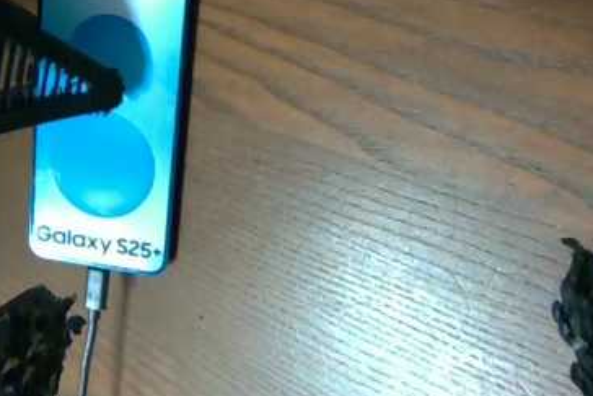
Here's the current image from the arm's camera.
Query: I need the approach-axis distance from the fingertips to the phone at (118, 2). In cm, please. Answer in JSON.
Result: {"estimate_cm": 18.1}
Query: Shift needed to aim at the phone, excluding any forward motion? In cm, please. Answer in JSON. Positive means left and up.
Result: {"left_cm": 8.4, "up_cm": 2.0}
